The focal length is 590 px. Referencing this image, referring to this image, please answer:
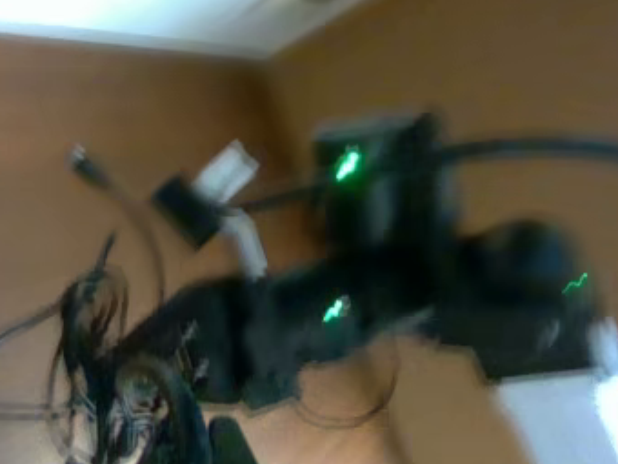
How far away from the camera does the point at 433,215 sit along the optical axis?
32.5 centimetres

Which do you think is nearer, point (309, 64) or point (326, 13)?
point (326, 13)

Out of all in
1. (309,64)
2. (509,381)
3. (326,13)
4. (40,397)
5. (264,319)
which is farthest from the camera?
(309,64)

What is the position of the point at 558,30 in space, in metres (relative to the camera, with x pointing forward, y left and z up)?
(0.910, -0.350, 0.288)

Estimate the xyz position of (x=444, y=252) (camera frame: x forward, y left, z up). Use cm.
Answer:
(33.1, -7.0, -1.1)

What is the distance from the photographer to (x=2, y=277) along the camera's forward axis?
0.527m

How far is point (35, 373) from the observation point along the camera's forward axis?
52.7 cm

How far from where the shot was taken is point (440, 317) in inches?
12.99

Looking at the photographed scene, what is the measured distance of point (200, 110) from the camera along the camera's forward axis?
888 mm

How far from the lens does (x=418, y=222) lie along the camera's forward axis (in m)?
0.329

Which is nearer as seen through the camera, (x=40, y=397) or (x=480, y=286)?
(x=480, y=286)

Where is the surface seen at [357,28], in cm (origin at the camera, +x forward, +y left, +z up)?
(103.6, -7.8, 34.7)

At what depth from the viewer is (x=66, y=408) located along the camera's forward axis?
546mm

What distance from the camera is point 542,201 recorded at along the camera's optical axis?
0.943m

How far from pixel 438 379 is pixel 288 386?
80.6 centimetres

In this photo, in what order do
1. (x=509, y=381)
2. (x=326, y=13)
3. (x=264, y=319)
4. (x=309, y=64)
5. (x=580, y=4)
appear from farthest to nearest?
(x=309, y=64) > (x=326, y=13) > (x=580, y=4) > (x=509, y=381) > (x=264, y=319)

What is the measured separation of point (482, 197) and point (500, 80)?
177mm

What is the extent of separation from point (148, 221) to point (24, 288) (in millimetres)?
205

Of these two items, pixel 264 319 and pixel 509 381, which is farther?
pixel 509 381

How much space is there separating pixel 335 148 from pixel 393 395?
858mm

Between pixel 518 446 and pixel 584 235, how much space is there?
1.165 feet

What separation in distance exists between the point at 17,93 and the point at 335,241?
0.451m

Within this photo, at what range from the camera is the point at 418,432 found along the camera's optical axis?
1.083 meters
